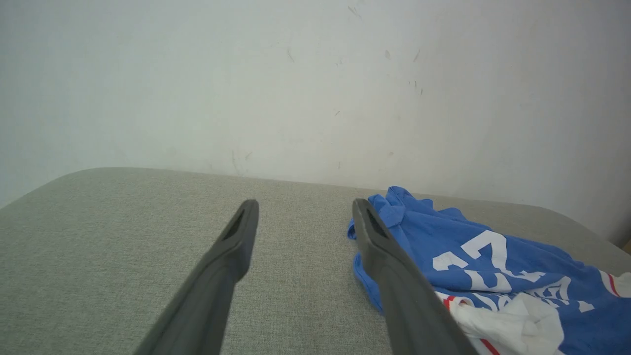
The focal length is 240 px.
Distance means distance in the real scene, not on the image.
From point (526, 245) to point (291, 133) it is 46.8 cm.
From point (118, 228) to point (473, 120) it is 71.3 cm.
From point (327, 40) to point (433, 80) it is 25.0 cm.
Point (291, 133) has a depth from the camera of 58.1 cm.
From the viewpoint of this photo, point (473, 120) is 58.2 cm away.
As for point (526, 245) and point (327, 40), the farther away is point (327, 40).
Relative to point (118, 228), point (541, 59) is further back by 23.5 cm.
